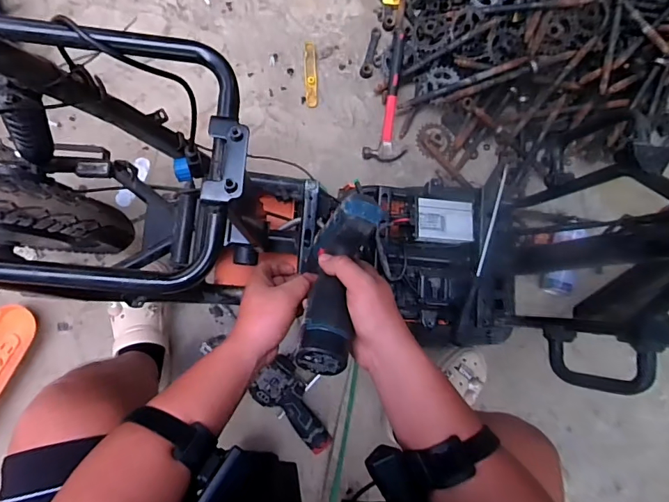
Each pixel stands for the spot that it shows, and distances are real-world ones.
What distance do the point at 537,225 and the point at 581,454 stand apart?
608mm

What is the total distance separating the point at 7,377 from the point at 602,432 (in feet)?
4.753

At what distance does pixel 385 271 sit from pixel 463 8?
2.523ft

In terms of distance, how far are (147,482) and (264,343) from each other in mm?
169

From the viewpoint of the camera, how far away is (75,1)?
103.7 cm

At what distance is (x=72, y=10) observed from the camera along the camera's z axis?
3.361 ft

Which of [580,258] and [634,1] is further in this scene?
[634,1]

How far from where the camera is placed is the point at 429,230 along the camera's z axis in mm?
768

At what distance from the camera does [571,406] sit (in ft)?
3.869

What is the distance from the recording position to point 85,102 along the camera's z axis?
49.1cm

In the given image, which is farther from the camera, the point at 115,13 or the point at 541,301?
the point at 541,301

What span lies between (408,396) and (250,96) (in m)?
0.865

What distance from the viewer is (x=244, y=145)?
358 millimetres

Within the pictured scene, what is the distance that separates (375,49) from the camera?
3.765 feet

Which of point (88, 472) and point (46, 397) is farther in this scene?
point (46, 397)

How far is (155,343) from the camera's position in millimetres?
884

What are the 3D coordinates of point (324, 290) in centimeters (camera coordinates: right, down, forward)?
(-1.2, 4.1, 46.0)

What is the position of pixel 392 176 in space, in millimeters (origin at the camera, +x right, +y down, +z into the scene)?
(142, -186, 1130)

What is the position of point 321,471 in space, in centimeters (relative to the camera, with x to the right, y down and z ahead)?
(-3.2, 50.4, 101.2)

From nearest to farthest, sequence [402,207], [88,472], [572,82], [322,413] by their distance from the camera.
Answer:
[88,472], [402,207], [322,413], [572,82]

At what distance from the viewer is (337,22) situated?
3.797 ft

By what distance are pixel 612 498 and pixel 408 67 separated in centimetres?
122.6

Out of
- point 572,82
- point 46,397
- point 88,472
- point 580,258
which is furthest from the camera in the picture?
point 572,82
